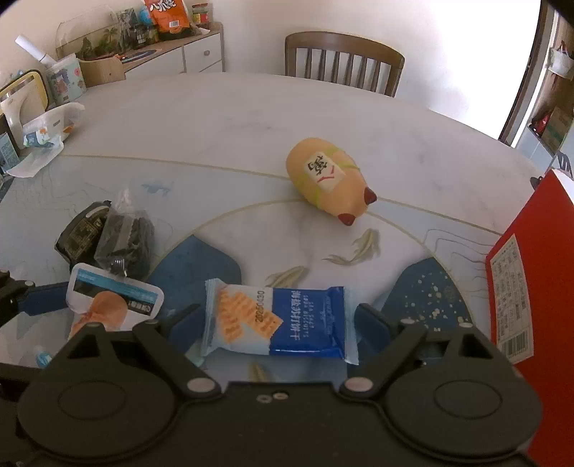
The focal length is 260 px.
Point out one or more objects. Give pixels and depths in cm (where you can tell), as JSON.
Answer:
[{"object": "cluttered sideboard", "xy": [144, 43], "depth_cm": 68.8}, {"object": "yellow pig toy", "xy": [328, 183], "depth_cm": 17.9}, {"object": "blue-and-white cracker packet", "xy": [276, 320], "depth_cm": 14.4}, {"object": "red box", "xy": [527, 287]}, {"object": "round marble table", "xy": [215, 118], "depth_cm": 31.5}]

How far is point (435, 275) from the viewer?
0.182 meters

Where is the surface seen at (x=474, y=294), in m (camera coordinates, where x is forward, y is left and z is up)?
(0.171, -0.156, -0.040)

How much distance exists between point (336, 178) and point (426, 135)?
0.815 ft

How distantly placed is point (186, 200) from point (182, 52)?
79.5 centimetres

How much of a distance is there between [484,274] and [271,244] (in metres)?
0.188

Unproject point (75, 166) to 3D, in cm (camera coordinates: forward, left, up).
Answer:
(26.2, 26.7, 10.2)

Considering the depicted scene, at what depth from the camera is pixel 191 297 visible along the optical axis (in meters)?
0.166

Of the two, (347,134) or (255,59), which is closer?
(347,134)

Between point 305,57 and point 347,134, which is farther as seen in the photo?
point 305,57

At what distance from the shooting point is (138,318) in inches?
5.69

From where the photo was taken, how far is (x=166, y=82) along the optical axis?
16.94 inches

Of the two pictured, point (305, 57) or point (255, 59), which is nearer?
point (305, 57)

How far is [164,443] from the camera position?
0.035 metres

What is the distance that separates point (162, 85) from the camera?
16.47 inches

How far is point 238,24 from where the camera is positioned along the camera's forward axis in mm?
818

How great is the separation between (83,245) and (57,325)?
68 mm

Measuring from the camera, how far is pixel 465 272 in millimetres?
184
